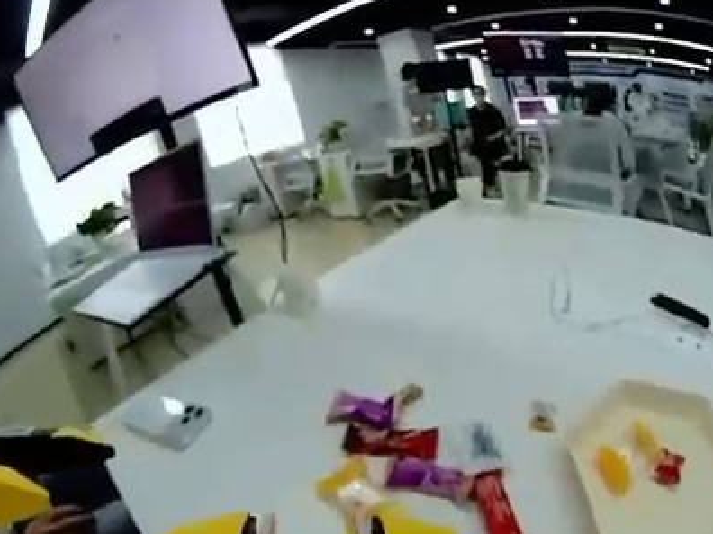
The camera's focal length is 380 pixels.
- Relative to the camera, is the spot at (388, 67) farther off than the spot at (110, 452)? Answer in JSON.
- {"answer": true}
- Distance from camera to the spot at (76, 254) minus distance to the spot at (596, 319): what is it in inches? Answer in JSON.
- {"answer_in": 57.3}
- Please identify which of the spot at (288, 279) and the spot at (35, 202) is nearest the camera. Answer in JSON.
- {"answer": "spot at (288, 279)"}
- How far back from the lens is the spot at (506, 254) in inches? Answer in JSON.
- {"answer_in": 29.0}
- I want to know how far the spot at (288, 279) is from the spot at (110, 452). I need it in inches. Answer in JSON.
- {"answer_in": 18.2}
